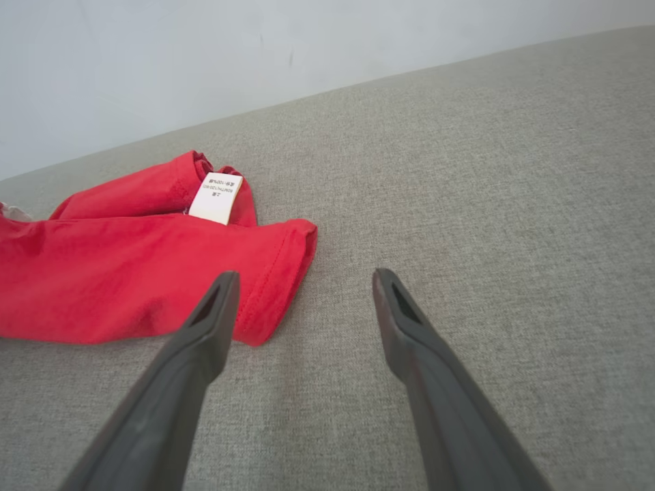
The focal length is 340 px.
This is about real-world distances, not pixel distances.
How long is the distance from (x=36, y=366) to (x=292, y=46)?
1.509 feet

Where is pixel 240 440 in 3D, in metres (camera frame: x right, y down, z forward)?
(-0.037, 0.082, 0.139)

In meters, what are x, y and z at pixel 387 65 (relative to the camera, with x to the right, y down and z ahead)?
(0.085, -0.256, 0.476)

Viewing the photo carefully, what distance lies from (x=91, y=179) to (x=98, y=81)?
0.917 ft

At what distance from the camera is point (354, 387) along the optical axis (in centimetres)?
14.2

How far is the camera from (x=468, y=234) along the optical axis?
17.6 cm

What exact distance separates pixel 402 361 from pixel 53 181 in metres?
0.418

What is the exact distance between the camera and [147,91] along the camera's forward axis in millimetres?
500

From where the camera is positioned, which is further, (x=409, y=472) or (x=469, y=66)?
(x=469, y=66)

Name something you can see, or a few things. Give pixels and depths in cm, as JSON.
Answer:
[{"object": "red jersey", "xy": [85, 272], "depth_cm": 18.6}]

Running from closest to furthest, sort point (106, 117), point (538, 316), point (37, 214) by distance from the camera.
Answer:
point (538, 316) < point (37, 214) < point (106, 117)

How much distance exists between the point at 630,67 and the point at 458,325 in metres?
0.279

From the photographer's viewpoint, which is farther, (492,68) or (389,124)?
(492,68)

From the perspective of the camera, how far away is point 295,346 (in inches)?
6.21

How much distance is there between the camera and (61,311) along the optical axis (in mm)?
171

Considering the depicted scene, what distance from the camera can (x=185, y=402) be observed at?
0.221 feet

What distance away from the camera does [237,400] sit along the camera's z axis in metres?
0.148

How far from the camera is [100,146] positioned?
563 millimetres
